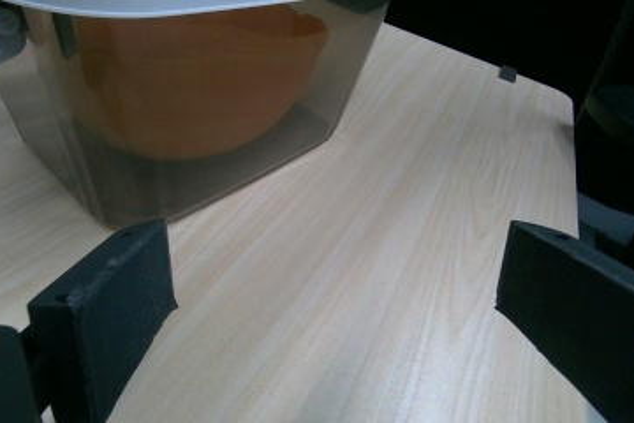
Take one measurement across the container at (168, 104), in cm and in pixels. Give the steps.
Actual size ≈ 20.2 cm
Opposite edges: (14, 118), (341, 110)
Size in pixels = √((341 - 14)² + (118 - 110)²) = 327 px
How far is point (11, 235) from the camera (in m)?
0.192
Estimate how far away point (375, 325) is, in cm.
19.6
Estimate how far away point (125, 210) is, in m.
0.190
